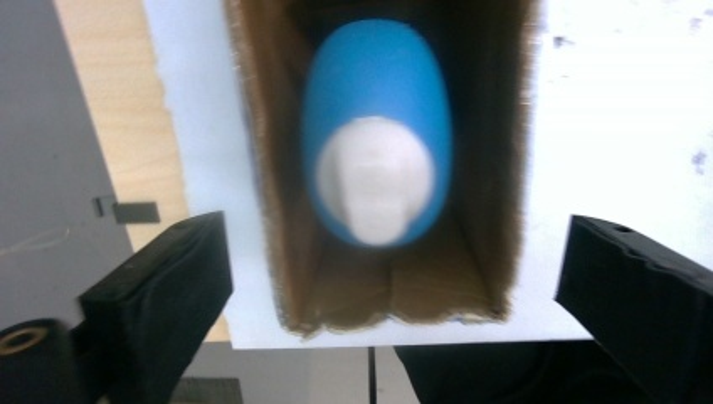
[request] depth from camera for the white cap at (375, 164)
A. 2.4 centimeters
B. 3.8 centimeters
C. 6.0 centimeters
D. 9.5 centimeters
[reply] D. 9.5 centimeters
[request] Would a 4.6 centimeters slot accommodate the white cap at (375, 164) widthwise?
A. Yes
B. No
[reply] A. Yes
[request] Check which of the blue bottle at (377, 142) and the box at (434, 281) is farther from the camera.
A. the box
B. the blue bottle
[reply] A. the box
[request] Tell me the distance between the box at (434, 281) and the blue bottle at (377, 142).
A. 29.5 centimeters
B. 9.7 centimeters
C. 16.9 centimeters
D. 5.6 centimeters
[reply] B. 9.7 centimeters
